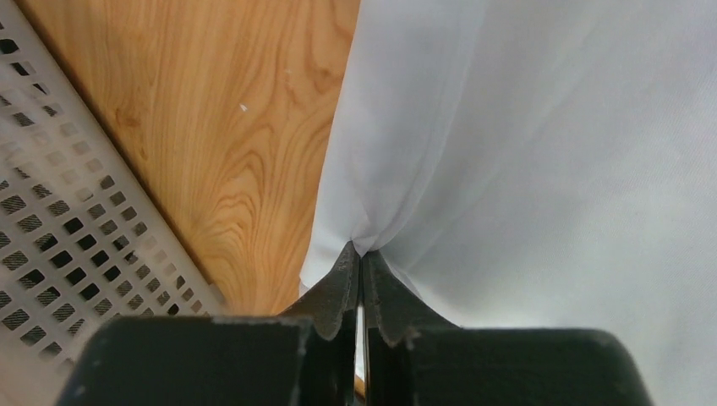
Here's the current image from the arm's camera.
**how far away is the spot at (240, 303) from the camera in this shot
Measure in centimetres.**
25.5 centimetres.

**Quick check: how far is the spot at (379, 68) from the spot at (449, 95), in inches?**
0.9 inches.

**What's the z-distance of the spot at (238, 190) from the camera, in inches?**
7.0 inches.

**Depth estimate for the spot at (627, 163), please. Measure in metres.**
0.094 metres.

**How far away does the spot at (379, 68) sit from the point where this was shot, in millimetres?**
109 millimetres.

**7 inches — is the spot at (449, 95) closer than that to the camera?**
Yes.

